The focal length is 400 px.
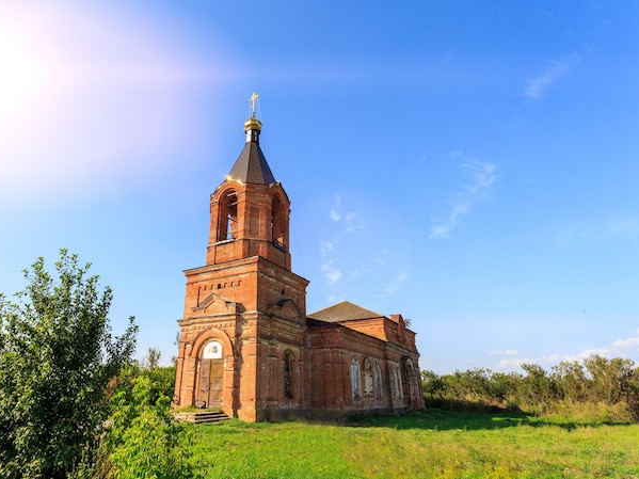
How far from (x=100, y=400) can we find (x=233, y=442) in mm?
7297

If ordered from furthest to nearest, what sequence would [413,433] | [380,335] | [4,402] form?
[380,335], [413,433], [4,402]

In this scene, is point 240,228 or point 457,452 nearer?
point 457,452

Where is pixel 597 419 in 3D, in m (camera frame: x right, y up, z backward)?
(18.27, -11.85, -25.89)

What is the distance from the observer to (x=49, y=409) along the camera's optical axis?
5.13m

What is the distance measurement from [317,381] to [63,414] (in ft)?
57.9

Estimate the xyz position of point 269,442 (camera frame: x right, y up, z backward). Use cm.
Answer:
(-155, -627, -1226)

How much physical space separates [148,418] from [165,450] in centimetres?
45

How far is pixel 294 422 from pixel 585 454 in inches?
420

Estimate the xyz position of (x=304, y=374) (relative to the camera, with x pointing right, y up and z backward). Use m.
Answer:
(-0.79, -7.18, -20.99)

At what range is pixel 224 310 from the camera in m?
18.5

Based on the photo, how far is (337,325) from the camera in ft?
73.5

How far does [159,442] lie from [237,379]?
1309 cm

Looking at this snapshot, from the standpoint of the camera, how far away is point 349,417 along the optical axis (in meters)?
21.0

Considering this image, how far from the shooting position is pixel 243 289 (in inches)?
735

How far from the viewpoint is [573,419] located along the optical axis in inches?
1019

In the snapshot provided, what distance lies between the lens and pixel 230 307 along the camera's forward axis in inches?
722

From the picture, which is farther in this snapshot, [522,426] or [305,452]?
[522,426]

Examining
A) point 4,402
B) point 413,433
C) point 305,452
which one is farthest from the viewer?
point 413,433

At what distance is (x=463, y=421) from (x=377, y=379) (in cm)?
574

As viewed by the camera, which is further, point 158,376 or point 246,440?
point 158,376

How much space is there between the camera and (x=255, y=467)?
9069 mm

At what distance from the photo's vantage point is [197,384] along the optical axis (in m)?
18.0
